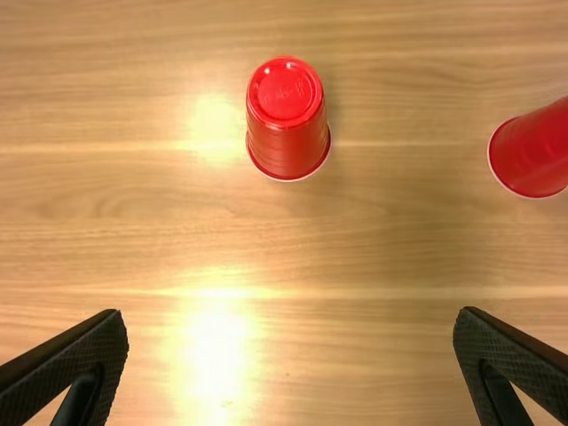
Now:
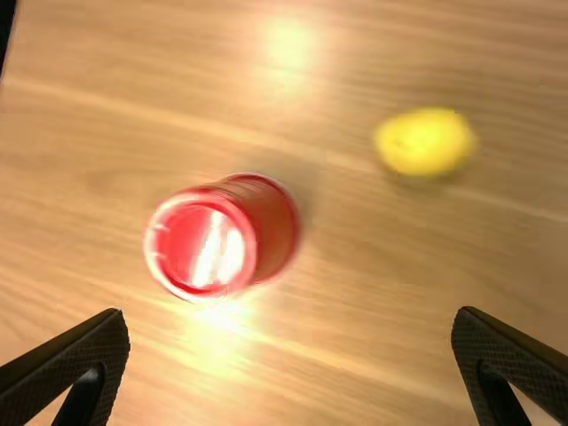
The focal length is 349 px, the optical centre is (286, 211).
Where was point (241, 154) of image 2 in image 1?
[157, 159]
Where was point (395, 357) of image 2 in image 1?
[309, 275]
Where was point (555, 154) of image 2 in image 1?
[370, 104]
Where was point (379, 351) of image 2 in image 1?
[296, 274]
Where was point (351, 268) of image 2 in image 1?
[258, 218]
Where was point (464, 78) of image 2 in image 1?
hidden
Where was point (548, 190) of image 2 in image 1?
[374, 127]
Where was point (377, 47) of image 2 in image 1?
[235, 65]
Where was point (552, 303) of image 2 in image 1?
[403, 202]
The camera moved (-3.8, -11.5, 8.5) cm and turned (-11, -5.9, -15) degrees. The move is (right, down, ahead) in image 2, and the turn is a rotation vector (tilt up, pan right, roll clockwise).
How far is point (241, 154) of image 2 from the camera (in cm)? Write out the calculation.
Same point in image 1: (157, 159)
Lens distortion: small
With the camera's turn undone = (157, 159) rotated by (11, 5.9, 15) degrees = (217, 62)
Disparity in y = 62 - 154 = -92 px
Pixels from centre = 62 - 211 = -149 px
Depth = (focal length · move down - pixels from centre · move ahead) / disparity = (349 · (-11.5) - (-149) · 8.5) / (-92) = (-4013.5 - (-1266.5)) / (-92) = -2747 / (-92) = 29.9 cm
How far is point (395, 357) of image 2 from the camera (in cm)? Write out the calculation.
Same point in image 1: (309, 275)
Lens distortion: small
With the camera's turn undone = (309, 275) rotated by (11, 5.9, 15) degrees = (336, 217)
Disparity in y = 217 - 357 = -140 px
Pixels from centre = 217 - 211 = 6 px
Depth = (focal length · move down - pixels from centre · move ahead) / disparity = (349 · (-11.5) - 6 · 8.5) / (-140) = (-4013.5 - 51) / (-140) = -4064.5 / (-140) = 29.0 cm
